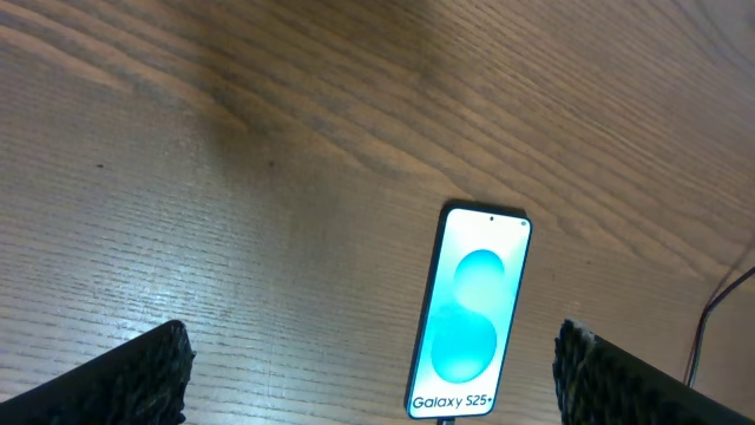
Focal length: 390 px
gripper tip distance to the phone at (484, 234): 7.6in
